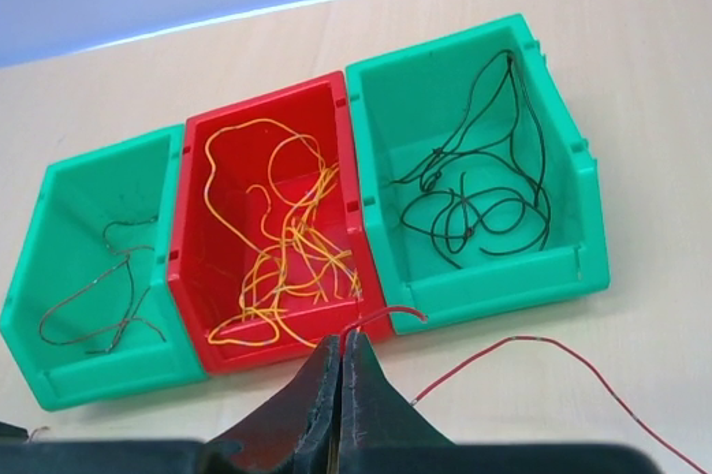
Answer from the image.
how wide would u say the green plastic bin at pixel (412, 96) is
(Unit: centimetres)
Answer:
11.9 centimetres
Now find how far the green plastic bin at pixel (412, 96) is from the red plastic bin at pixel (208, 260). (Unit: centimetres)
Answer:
17.7 centimetres
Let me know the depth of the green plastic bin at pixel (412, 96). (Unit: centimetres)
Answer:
37.3 centimetres
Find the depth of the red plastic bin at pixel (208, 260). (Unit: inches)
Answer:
13.6 inches
